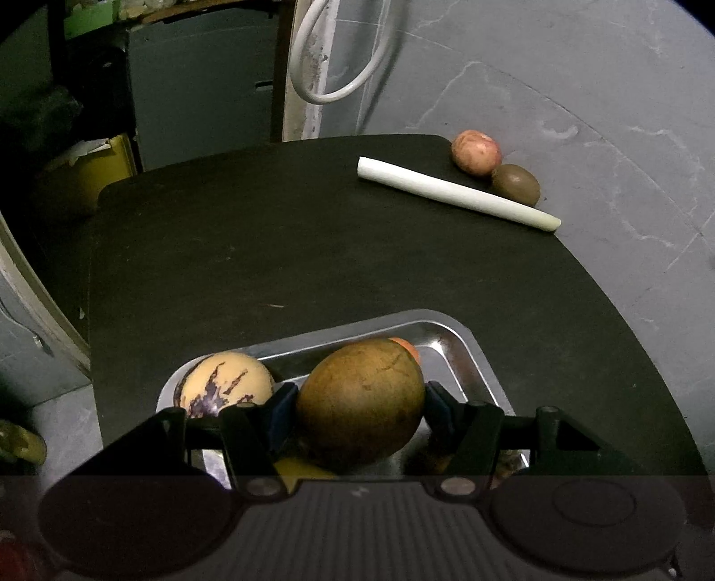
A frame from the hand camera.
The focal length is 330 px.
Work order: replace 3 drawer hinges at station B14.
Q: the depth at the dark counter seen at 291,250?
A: 24.7 cm.
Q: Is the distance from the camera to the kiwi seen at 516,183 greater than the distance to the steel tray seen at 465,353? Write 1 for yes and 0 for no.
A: 1
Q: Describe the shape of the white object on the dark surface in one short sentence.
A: It is long, thin and straight, like a rod.
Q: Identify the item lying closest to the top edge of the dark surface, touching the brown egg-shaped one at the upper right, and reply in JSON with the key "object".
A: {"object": "round pinkish-red fruit"}
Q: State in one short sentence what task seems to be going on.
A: A gripper seems to be picking up or putting down a fruit at a metal tray.
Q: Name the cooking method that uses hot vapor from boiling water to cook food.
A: Steaming
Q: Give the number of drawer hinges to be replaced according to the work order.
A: 3 drawer hinges
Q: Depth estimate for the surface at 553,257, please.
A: 32.3 cm.
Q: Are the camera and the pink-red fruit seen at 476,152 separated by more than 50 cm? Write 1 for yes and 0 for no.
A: 0
